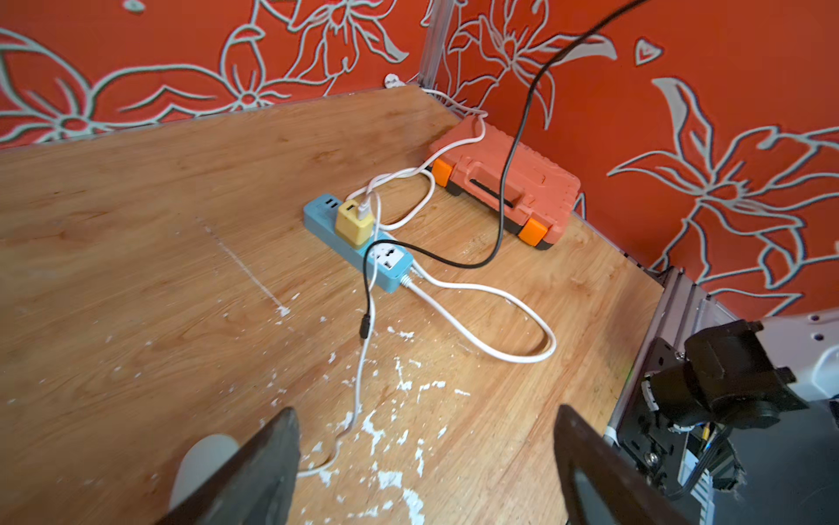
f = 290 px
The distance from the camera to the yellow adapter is 34.8 cm.
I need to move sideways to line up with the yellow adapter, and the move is 8.3 cm left.
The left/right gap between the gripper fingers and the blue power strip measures 3.8 cm left.
